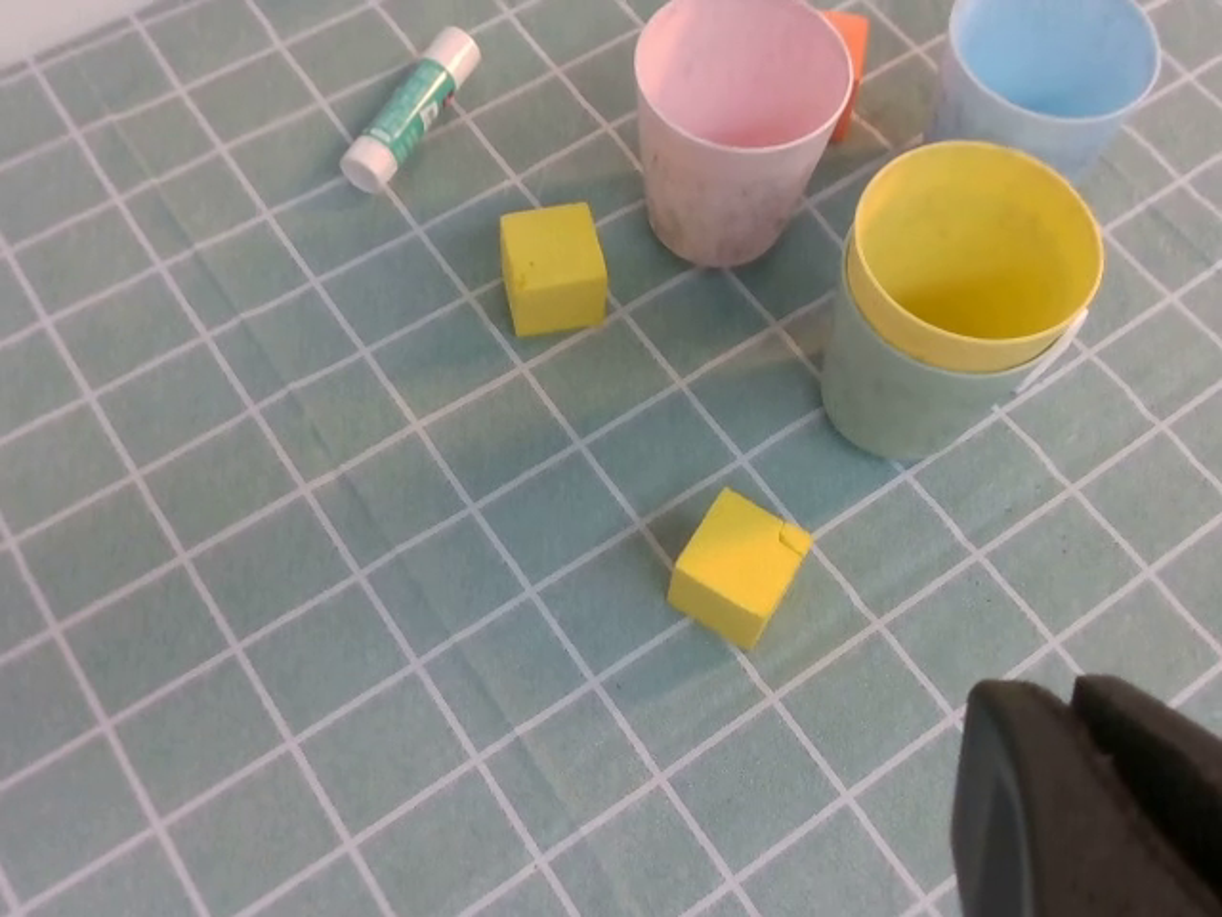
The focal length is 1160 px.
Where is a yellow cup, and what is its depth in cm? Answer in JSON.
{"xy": [974, 251], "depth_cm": 41.6}
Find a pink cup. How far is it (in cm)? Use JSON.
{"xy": [743, 119], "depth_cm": 46.5}
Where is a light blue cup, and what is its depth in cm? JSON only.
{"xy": [1051, 65], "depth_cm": 46.1}
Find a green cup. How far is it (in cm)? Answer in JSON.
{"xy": [907, 392], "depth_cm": 38.2}
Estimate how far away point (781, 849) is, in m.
0.381
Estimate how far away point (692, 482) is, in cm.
43.5
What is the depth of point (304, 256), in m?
0.471
